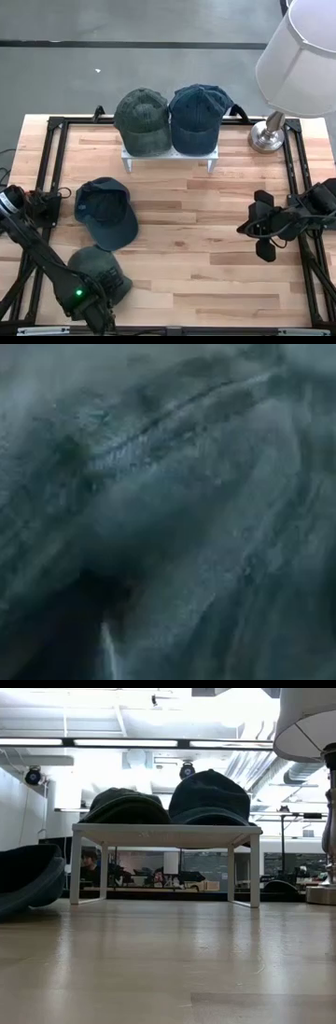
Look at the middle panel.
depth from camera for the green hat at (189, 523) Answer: 111 millimeters
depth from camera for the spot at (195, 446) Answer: 108 millimeters
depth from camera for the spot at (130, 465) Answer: 108 millimeters
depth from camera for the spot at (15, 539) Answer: 109 millimeters
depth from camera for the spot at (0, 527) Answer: 108 millimeters
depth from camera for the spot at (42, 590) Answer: 112 millimeters
